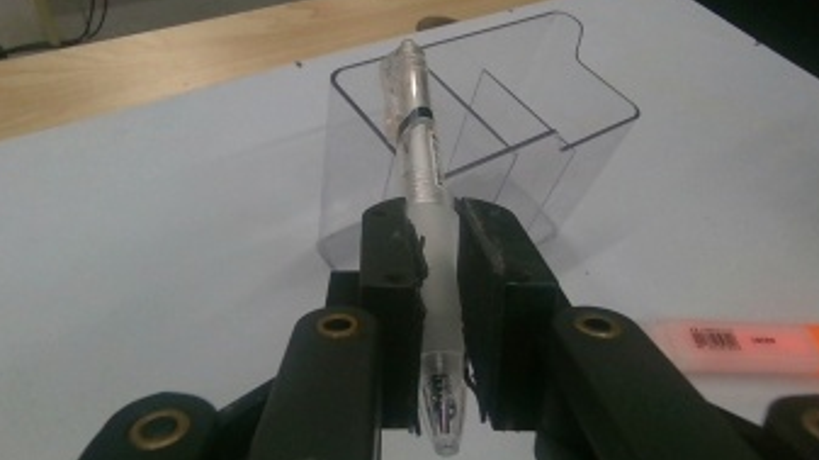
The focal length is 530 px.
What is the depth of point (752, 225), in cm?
32.5
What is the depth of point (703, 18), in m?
0.489
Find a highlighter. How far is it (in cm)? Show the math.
Position in the image: (710, 346)
Opposite edges: (770, 373), (772, 325)
Apparent span = sqrt((772 - 770)**2 + (373 - 325)**2) = 48 px
Actual span ~ 2.4 cm
Depth = focal length * actual span / apparent span = 530 * 2.4 / 48 = 26.5 cm
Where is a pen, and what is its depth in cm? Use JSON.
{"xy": [438, 368], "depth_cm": 8.8}
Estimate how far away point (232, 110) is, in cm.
32.1
